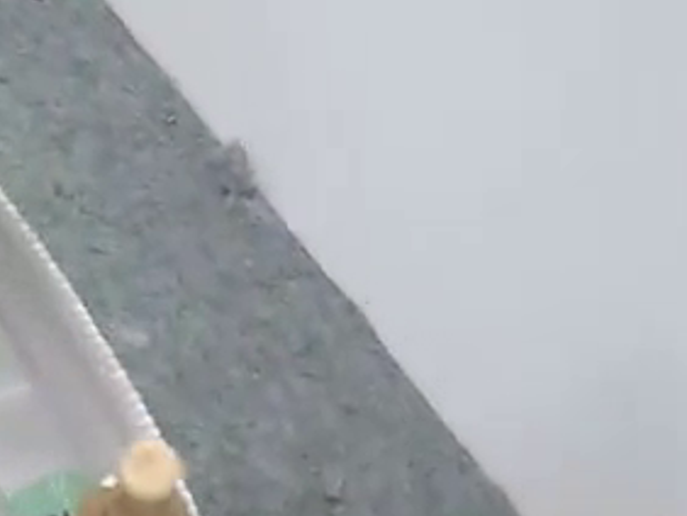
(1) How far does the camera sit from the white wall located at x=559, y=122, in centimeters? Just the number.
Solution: 41.9
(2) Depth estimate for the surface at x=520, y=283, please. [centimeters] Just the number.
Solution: 43.4
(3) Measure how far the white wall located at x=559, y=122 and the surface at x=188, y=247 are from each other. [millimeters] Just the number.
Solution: 148
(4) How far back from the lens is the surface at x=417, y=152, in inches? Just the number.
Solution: 17.8
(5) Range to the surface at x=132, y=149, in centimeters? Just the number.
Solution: 46.1
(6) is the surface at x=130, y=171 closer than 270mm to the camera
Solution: No.
